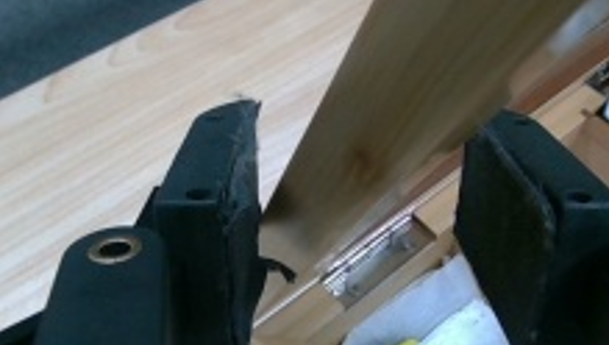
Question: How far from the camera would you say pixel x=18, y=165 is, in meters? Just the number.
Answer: 0.306

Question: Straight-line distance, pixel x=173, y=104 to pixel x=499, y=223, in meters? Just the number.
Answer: 0.264

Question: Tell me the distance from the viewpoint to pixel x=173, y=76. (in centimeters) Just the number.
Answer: 34.6

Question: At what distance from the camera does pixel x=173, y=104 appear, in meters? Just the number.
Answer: 0.333

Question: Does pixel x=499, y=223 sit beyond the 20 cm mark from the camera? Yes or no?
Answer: no

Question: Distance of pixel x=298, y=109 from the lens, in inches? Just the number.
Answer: 12.9

